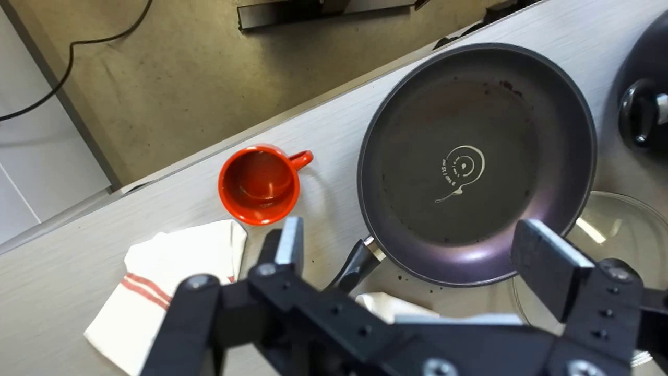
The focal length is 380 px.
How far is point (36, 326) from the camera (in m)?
0.55
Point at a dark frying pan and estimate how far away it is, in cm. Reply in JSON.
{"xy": [469, 156], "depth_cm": 54.4}
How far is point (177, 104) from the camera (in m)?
1.43
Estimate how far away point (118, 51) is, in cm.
136.9
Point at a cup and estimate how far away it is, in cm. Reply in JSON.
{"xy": [259, 184], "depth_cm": 52.3}
